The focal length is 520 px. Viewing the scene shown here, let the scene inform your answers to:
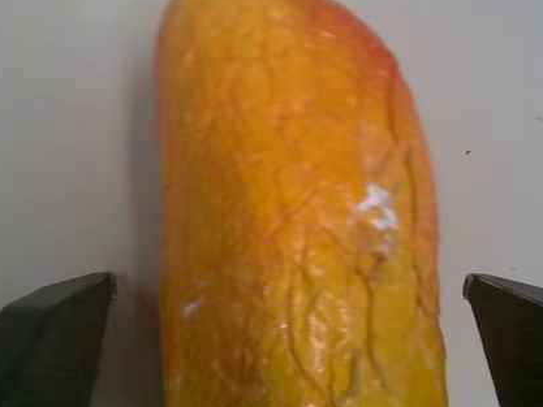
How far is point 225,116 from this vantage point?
77 millimetres

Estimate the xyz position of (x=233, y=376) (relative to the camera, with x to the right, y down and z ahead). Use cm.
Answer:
(-0.5, 2.2, 6.3)

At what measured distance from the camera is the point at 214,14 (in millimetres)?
85

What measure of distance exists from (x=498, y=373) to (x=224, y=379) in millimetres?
51

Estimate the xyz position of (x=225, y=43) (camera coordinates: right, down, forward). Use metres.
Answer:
(-0.007, -0.025, 0.082)

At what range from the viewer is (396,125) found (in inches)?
3.23

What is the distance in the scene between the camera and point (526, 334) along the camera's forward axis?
78mm

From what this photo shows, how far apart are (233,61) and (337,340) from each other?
4.4 cm

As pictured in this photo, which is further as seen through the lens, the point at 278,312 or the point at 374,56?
the point at 374,56

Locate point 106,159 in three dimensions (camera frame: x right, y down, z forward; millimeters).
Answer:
(-37, -10, 115)

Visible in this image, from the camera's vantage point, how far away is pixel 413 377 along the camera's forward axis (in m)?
0.07

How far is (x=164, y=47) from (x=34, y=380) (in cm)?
5.5

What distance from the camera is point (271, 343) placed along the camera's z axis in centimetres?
6.2

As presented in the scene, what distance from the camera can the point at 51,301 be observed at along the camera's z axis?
0.234ft

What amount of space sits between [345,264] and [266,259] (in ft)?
0.04

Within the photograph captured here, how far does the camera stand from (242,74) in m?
0.08

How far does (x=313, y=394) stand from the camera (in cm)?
6.0
